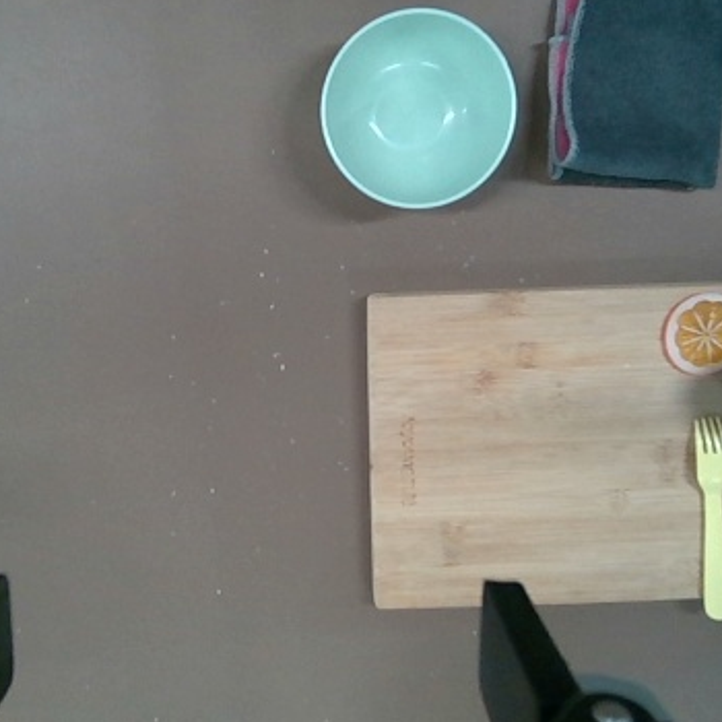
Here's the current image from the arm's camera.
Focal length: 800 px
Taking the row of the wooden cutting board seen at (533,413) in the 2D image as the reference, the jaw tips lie below it.
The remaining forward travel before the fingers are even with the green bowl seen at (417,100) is 383 millimetres.
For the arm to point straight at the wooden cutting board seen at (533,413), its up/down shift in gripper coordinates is 61 millimetres down.
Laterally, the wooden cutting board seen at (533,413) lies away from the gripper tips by 176 millimetres right.
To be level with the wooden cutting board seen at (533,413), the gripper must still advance 397 millimetres.
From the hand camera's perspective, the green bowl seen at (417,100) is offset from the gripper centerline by 154 millimetres up.
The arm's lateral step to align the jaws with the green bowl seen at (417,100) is 88 millimetres right.
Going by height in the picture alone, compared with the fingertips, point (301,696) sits lower.
